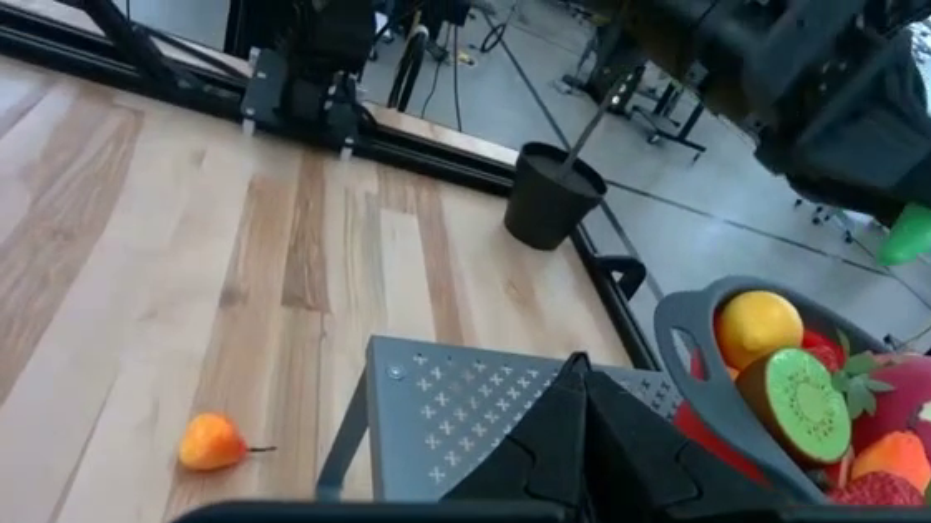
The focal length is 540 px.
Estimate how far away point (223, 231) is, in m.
0.469
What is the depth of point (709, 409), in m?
0.201
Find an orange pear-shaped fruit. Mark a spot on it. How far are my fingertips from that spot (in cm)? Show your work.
Where the fingertips would meet: at (583, 393), depth ≈ 10.9 cm
Orange pear-shaped fruit: at (211, 450), depth ≈ 30.5 cm
Ahead = object depth - fingertip depth = 30.5 - 10.9 = 19.6 cm
Right of the fingertips ≈ -19.3 cm
Down from the fingertips ≈ 6.6 cm
Straight-line distance = sqrt(ahead^2 + right^2 + down^2) = sqrt(19.6^2 + (-19.3)^2 + 6.6^2) = 28.3 cm
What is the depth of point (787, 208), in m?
5.103
